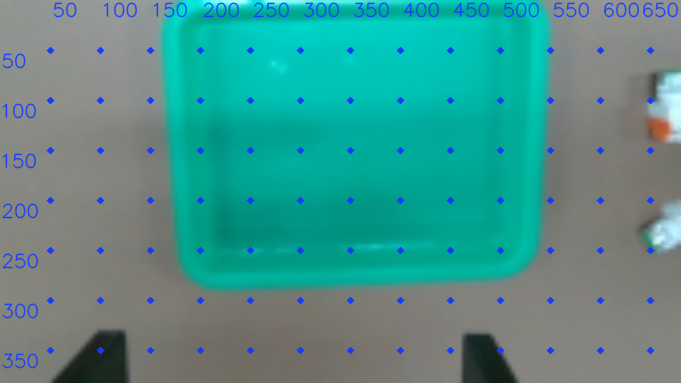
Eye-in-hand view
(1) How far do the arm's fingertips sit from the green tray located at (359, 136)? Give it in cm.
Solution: 37.0 centimetres
